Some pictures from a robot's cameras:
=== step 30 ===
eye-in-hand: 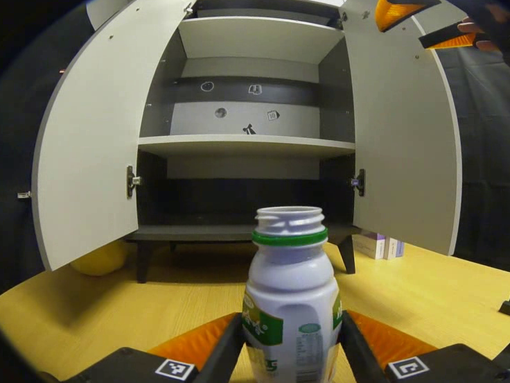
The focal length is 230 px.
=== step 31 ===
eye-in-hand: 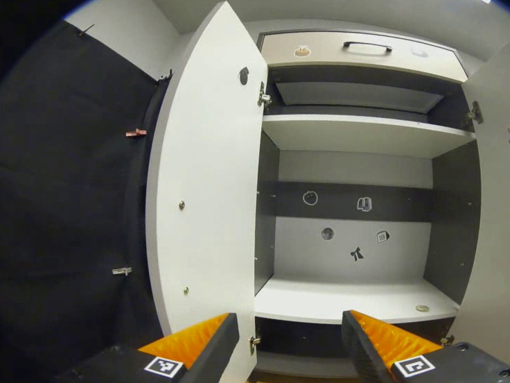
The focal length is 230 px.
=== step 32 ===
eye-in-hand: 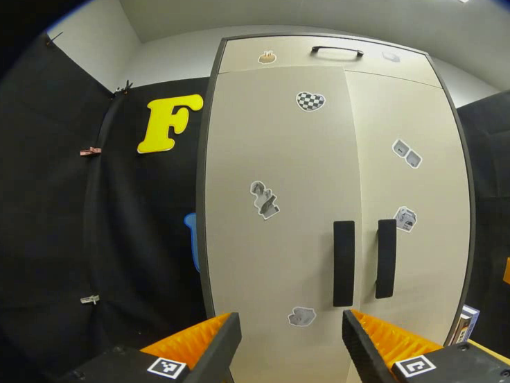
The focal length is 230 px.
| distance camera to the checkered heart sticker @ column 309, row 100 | 35 cm |
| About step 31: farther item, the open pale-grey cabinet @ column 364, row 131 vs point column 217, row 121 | the open pale-grey cabinet @ column 364, row 131 |
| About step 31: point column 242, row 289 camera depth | 35 cm |
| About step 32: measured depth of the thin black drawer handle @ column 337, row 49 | 38 cm |
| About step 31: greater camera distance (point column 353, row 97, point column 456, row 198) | point column 353, row 97 |
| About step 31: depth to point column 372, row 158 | 60 cm |
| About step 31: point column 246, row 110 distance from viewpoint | 35 cm |
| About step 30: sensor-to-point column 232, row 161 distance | 66 cm |
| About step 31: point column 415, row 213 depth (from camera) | 54 cm |
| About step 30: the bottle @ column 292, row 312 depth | 9 cm |
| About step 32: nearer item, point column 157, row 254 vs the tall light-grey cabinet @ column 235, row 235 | the tall light-grey cabinet @ column 235, row 235 |
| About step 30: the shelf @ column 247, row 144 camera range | 44 cm |
